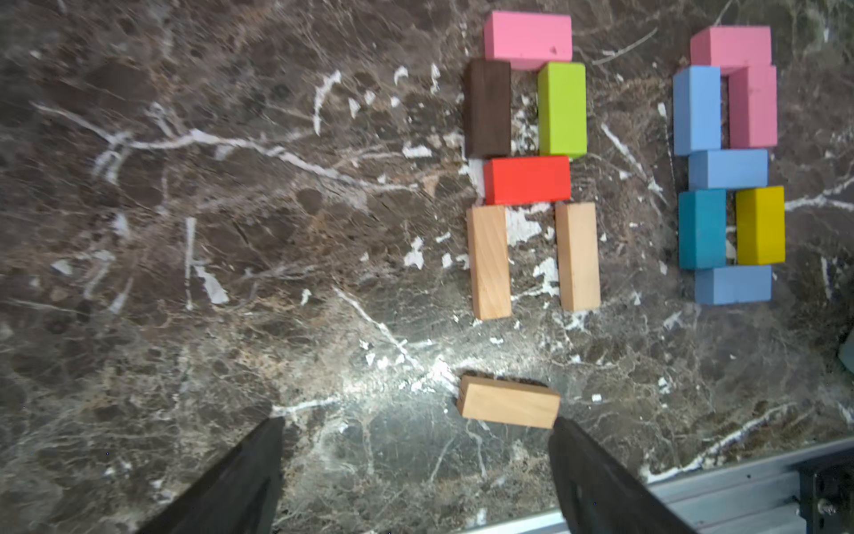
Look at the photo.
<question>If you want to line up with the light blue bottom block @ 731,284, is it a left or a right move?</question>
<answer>Right</answer>
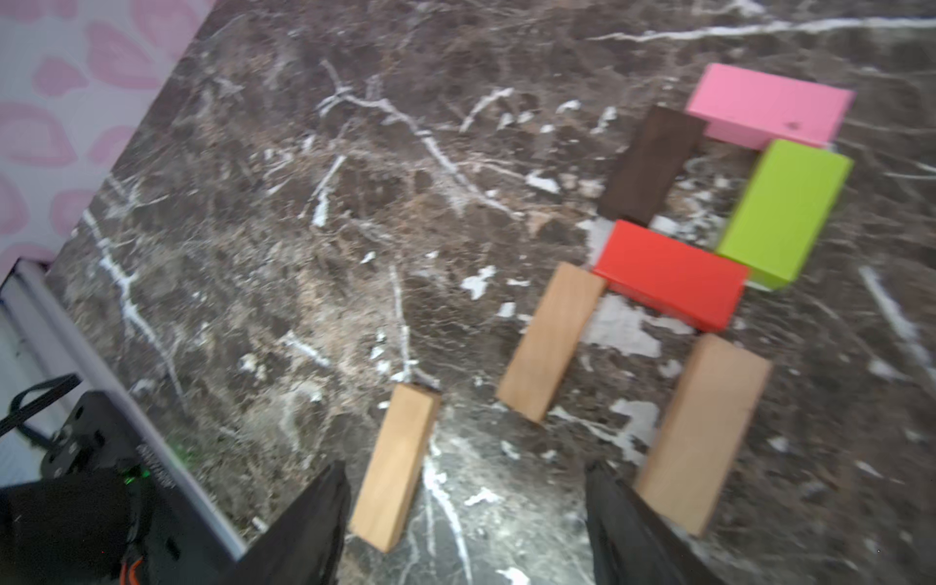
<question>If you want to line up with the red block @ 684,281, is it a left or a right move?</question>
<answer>Right</answer>
